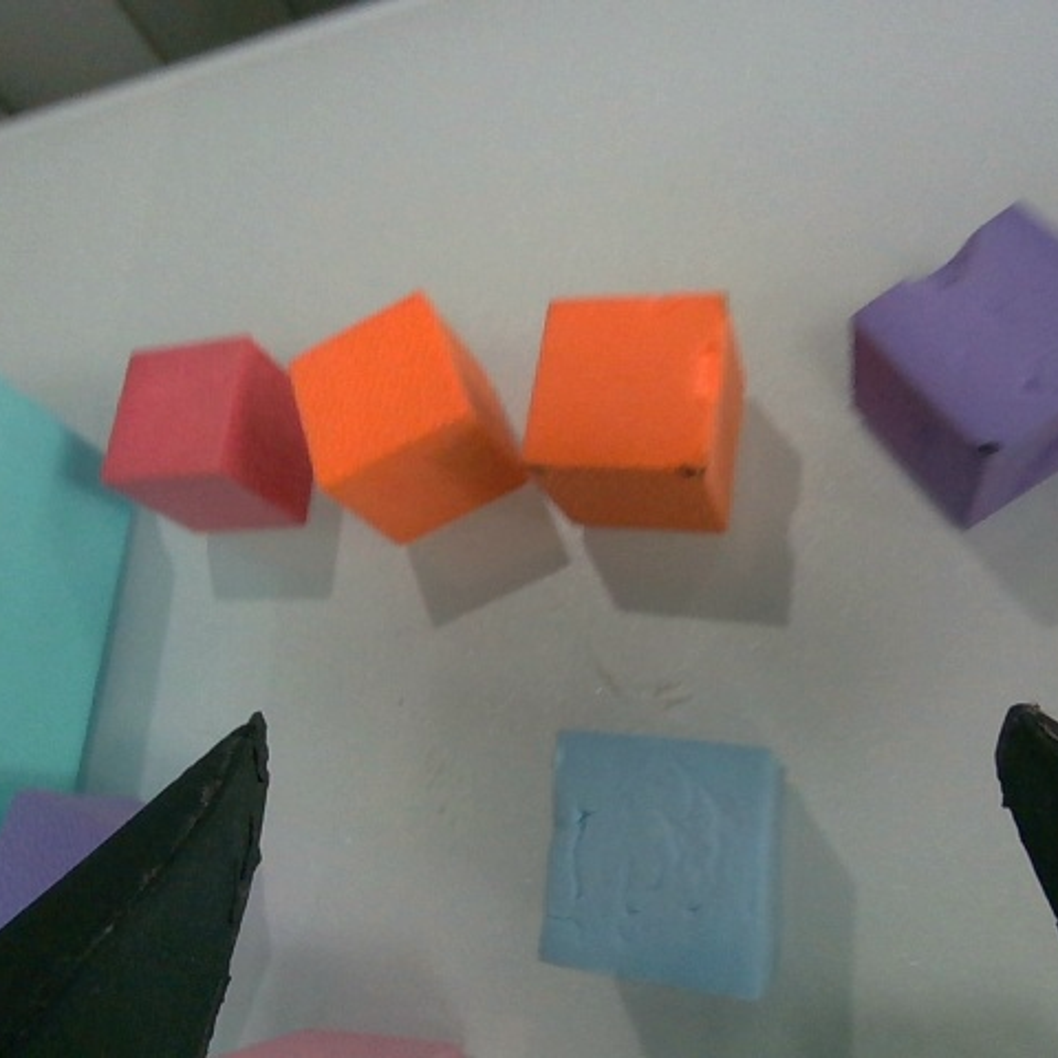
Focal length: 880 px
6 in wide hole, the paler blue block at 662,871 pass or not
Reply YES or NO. YES
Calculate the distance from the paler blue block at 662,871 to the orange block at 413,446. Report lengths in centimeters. My estimate is 15.8 cm.
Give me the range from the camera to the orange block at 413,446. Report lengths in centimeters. I'd estimate 30.1 cm.
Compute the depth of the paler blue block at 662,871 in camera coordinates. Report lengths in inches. 8.9 in from the camera.
